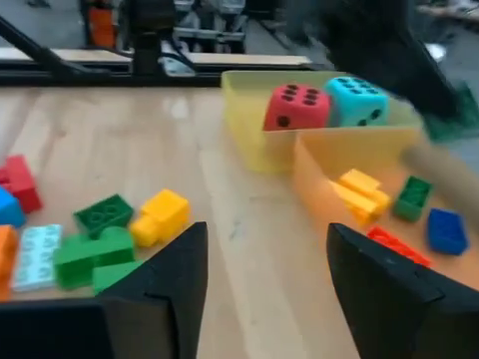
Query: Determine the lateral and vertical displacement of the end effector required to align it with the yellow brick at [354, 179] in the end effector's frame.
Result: 12.2 cm to the right and 7.5 cm down
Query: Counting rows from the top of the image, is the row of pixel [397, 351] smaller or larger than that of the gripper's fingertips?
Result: larger
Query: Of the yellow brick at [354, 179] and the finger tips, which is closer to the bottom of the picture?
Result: the finger tips
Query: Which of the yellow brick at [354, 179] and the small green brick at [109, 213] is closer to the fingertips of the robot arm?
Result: the small green brick
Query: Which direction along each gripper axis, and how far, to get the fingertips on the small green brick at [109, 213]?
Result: 13.8 cm to the left, 8.4 cm down and 18.6 cm forward
